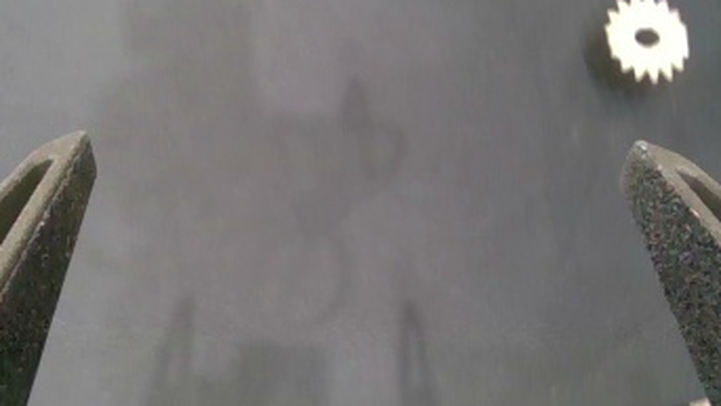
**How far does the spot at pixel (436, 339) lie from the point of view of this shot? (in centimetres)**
The camera is 33.7 cm from the spot at pixel (436, 339).

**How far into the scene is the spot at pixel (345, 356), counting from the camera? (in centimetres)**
Depth: 33.0 cm.

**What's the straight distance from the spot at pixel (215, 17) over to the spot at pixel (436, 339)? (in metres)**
0.197 m

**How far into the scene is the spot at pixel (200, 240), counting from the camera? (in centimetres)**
Its depth is about 32.9 cm.

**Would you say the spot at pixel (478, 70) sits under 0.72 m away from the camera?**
Yes

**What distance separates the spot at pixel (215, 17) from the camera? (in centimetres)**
Depth: 34.8 cm.

